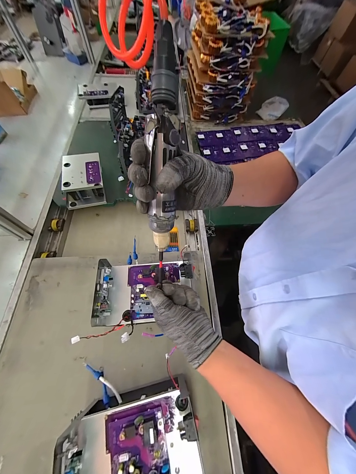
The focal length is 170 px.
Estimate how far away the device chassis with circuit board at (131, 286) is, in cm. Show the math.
Endpoints: (96, 277), (192, 277)
Physical size ≈ 24.0 cm
Size in the image = 192 - 96 = 96 px
Distance from the camera = focal length × physical size / size in the image = 170 × 24.0 / 96 = 42.5 cm
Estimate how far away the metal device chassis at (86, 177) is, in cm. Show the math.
Endpoints: (77, 154), (85, 207)
Physical size ≈ 22.6 cm
Size in the image = √((85 - 77)² + (207 - 154)²) = 54 px
Distance from the camera = focal length × physical size / size in the image = 170 × 22.6 / 54 = 71.1 cm
